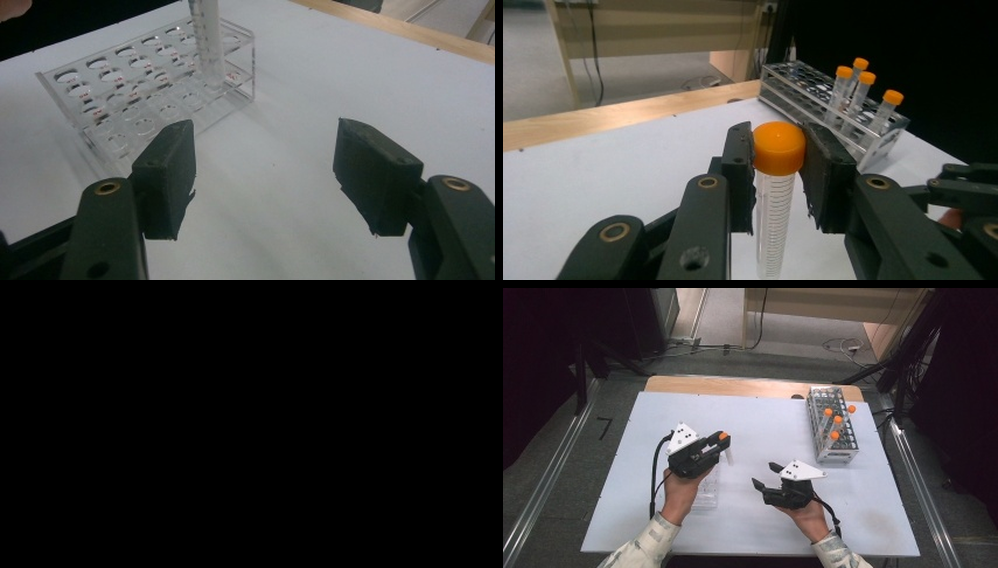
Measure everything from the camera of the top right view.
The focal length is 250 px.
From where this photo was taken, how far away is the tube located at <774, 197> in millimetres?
104

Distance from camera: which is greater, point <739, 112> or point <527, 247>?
point <739, 112>

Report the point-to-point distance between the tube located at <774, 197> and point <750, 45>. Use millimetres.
1789

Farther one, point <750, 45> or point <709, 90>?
point <750, 45>

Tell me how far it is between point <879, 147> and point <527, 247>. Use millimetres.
419

